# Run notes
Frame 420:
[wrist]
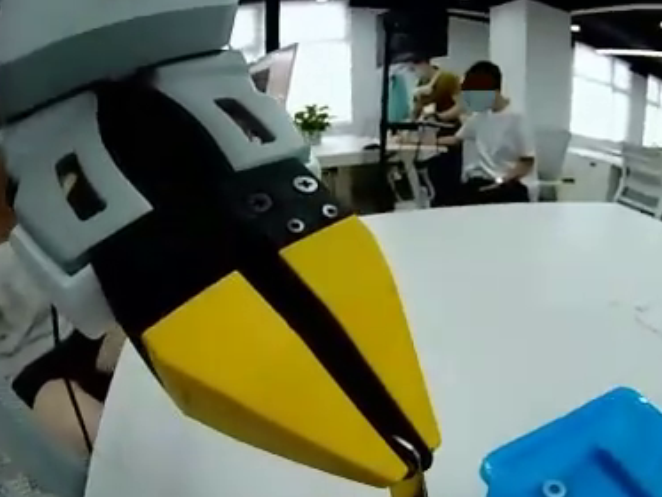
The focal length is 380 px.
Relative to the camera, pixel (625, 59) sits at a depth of 355.7 cm.
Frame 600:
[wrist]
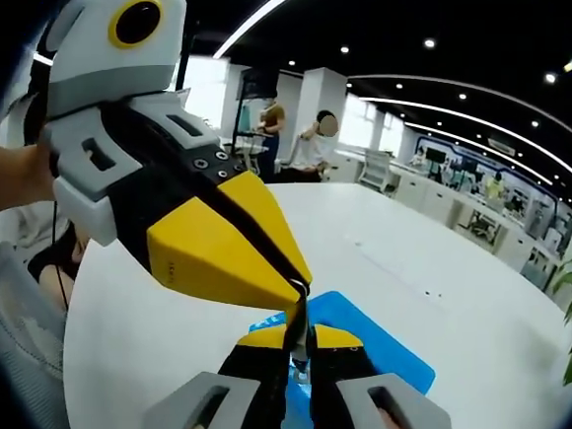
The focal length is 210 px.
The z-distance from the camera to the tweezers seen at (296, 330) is 7.9 cm.
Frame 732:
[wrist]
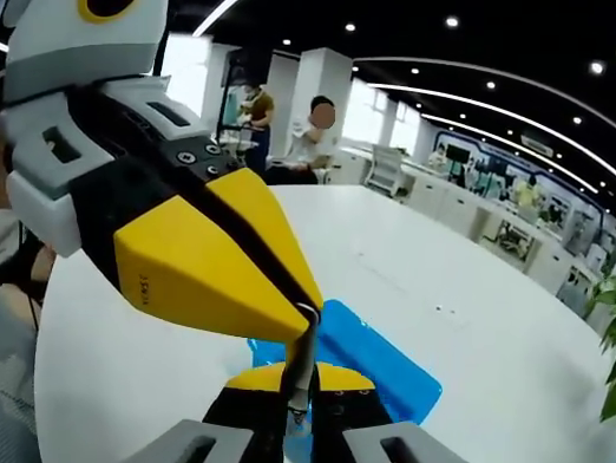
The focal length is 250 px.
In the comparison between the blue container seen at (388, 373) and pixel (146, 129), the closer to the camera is pixel (146, 129).
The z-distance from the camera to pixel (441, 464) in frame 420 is 20.3 cm.
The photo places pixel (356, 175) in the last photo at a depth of 307.8 cm.
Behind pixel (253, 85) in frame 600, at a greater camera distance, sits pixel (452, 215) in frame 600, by 35.7 cm.
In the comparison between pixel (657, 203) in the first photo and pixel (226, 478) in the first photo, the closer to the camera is pixel (226, 478) in the first photo.
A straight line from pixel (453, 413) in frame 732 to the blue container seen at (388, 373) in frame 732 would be 11.4 cm long.
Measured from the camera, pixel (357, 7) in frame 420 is 361.1 cm away.
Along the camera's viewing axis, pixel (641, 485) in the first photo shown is 13.6 cm out.
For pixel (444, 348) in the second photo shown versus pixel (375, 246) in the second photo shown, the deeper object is pixel (375, 246) in the second photo shown.
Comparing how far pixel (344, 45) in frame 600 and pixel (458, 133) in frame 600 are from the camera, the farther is pixel (458, 133) in frame 600.
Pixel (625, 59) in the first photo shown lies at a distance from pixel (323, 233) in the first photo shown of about 593.7 cm.
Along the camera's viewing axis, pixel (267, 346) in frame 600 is 7.6 cm out.
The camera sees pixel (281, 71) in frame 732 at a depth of 374.9 cm.
